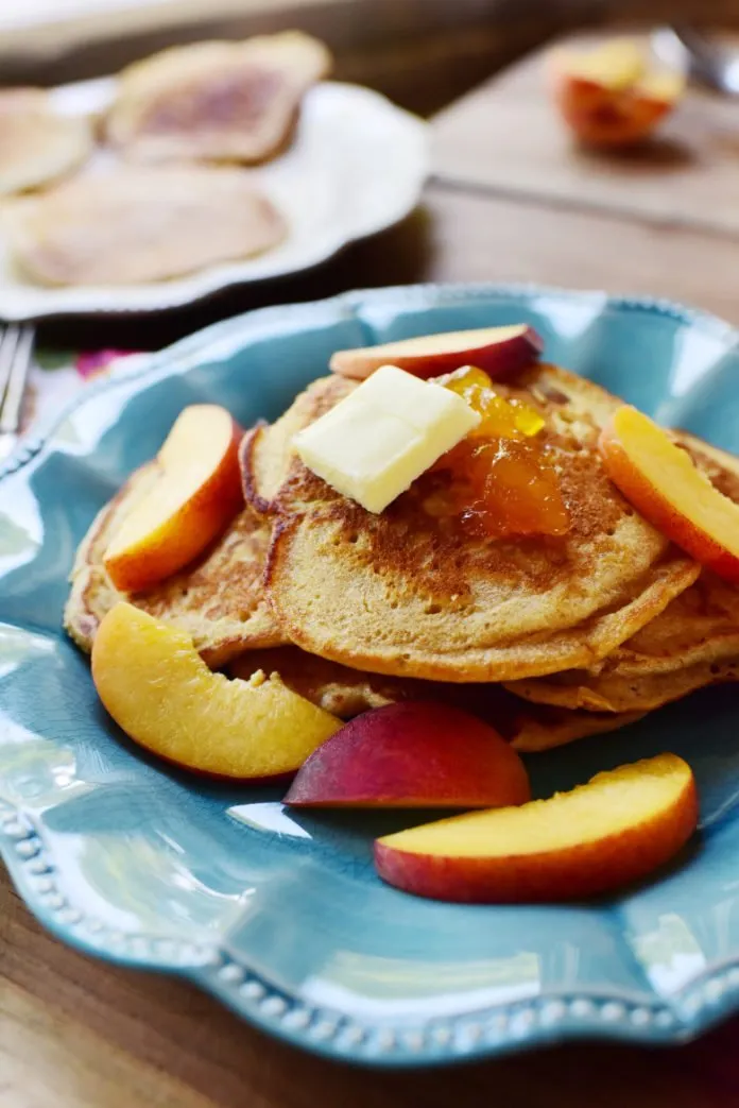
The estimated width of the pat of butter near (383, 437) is 2 cm.
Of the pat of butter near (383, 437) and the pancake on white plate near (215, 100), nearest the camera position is the pat of butter.
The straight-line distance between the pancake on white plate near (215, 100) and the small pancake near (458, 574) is 39 cm.
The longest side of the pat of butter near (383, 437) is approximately 3 cm.
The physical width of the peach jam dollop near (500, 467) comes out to 3 cm.
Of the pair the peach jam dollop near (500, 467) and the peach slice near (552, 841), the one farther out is the peach jam dollop.
